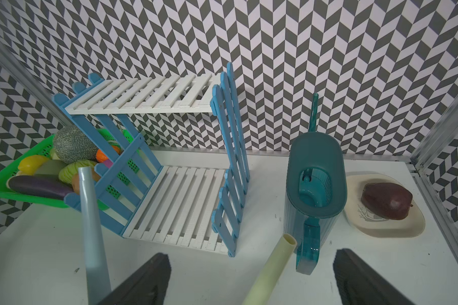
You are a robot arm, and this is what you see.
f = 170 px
Query: What's the depth to the small dish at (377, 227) (cm)? Leave out the unit.
Result: 36.4
Query: How much left-right adjustment before the fingers are lined up with the blue jug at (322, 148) (cm)?
Result: right by 14.8
Query: Where does the small dish sit, left or right, with respect to the gripper?
Result: right
Query: With 9.3 cm more along my pointing direction, would I still be short of the blue jug? Answer yes or no.
Result: Yes
